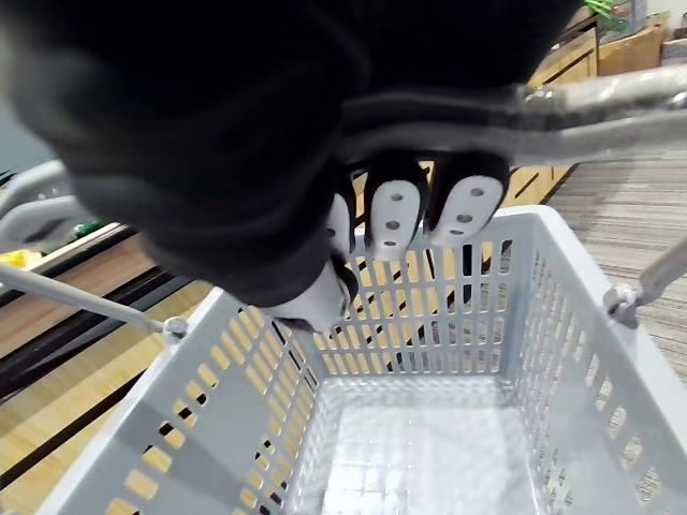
Tell me the distance between the camera and the spot at x=398, y=130. Roughly is fine.
about 7 centimetres

Tell me the distance between the camera and the spot at x=446, y=426. Roughly is fine.
about 34 centimetres

Tell me the distance between the camera and the spot at x=91, y=122. Roughly is fine.
about 4 centimetres

Tell me the distance between the camera and the spot at x=403, y=113. Roughly is fine.
about 7 centimetres

Tell me the distance between the camera and the spot at x=380, y=425. Roughly is fine.
about 35 centimetres

